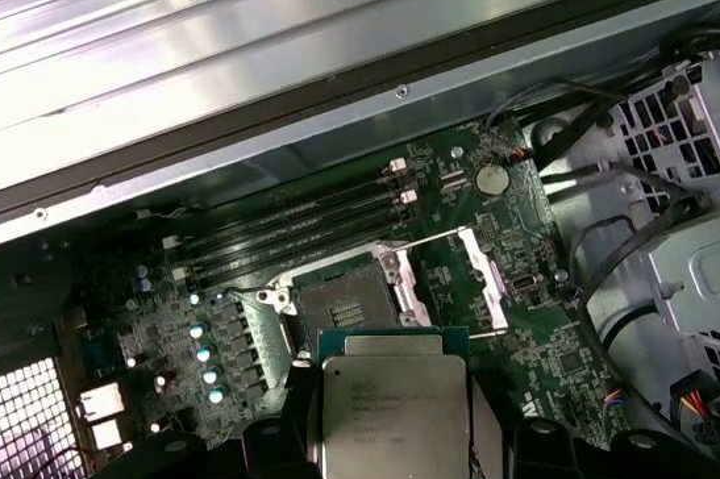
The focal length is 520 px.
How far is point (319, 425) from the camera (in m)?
0.14
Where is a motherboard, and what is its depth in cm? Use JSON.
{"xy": [445, 270], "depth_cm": 32.7}
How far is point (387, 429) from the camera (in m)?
0.14
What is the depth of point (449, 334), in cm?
15.7
